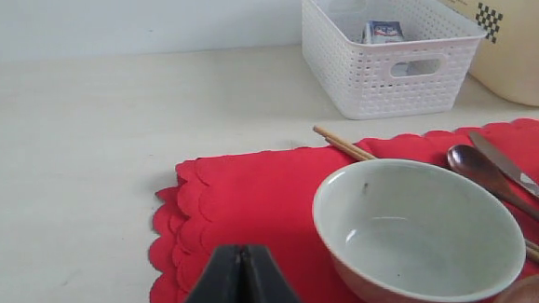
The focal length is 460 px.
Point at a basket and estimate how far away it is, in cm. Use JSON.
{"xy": [356, 74], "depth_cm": 46.7}
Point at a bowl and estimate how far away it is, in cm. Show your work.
Location: (422, 241)
Edge pixels: (334, 265), (497, 199)
Span in pixels = √((497 − 334)² + (265 − 199)²) = 176 px
Physical span ≈ 12.2 cm
Distance = focal length × physical span / span in pixels = 460 × 12.2 / 176 = 31.9 cm
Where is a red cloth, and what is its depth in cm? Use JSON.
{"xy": [252, 198], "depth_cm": 39.0}
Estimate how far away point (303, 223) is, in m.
0.366
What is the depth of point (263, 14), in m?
0.646
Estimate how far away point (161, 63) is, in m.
0.631
